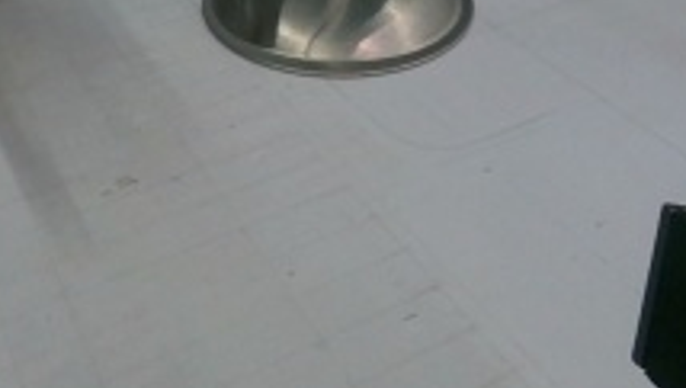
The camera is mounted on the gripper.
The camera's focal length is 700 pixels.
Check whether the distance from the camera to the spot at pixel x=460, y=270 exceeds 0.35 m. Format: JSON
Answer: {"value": false}
